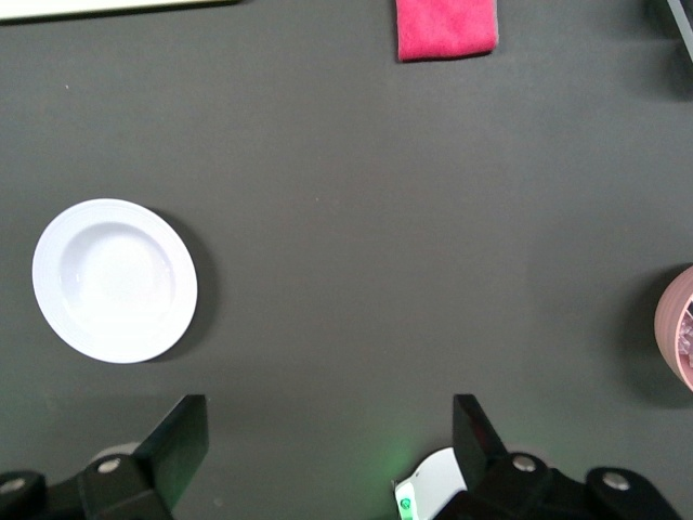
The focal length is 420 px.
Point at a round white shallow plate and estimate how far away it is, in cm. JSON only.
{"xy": [114, 271], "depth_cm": 57.1}
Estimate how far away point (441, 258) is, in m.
0.561
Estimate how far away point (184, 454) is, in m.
0.131
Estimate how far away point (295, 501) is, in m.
0.627
